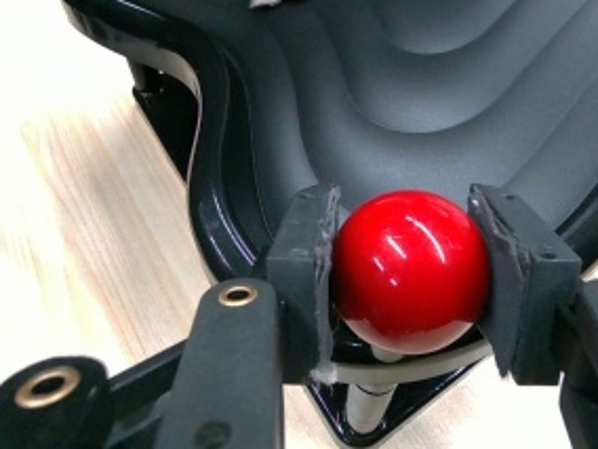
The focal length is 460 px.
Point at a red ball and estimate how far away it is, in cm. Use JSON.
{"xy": [411, 272], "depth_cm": 8.2}
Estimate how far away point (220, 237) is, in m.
0.117
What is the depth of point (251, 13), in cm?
20.0
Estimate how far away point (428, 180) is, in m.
0.143
